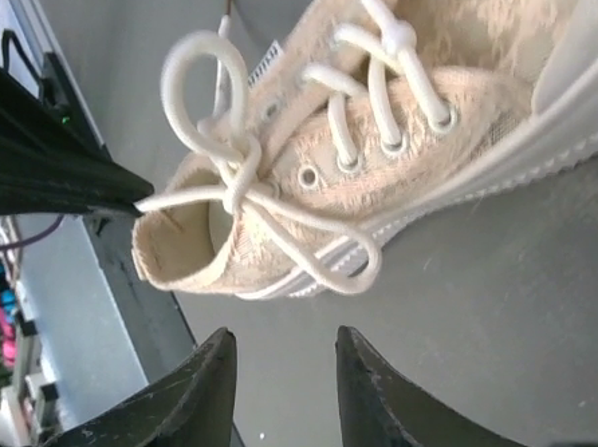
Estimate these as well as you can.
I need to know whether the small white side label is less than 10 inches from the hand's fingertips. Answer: yes
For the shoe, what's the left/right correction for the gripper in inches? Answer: right by 1.7 inches
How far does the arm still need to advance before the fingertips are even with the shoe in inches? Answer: about 1.9 inches
